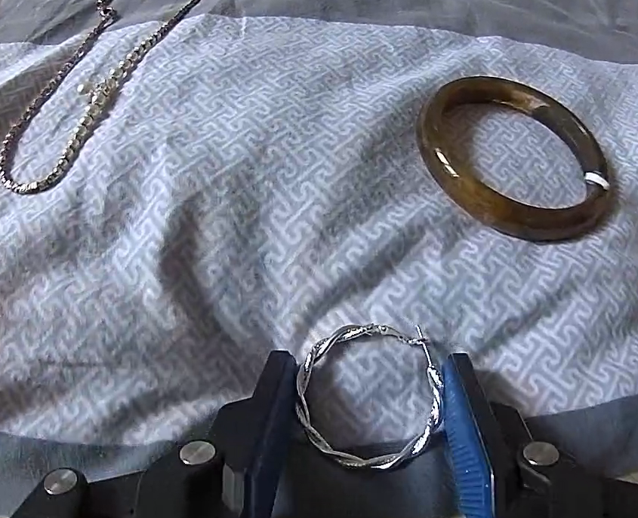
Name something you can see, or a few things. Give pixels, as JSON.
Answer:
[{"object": "chain necklace", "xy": [99, 95]}, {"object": "brown bangle", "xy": [518, 228]}, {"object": "twisted silver hoop", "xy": [359, 461]}]

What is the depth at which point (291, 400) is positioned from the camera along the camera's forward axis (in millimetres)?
105

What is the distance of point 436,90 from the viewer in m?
0.167

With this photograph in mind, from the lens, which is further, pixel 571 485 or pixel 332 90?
pixel 332 90

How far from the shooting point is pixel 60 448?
0.094 m

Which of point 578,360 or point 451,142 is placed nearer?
point 578,360

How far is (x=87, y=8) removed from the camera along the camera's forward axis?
7.88 inches

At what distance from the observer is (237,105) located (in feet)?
0.517

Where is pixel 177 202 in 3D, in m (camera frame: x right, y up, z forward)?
(-0.042, 0.016, 0.133)

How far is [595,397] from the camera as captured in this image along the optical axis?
4.31 inches

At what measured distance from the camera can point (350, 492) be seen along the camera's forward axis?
0.097 metres

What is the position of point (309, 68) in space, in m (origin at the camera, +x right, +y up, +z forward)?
(-0.005, 0.075, 0.173)

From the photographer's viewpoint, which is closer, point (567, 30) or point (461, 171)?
point (461, 171)

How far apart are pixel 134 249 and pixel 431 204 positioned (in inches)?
3.53

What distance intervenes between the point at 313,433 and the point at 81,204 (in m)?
0.096

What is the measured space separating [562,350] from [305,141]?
0.338 feet

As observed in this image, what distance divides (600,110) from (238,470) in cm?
20.9

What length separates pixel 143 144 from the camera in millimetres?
145
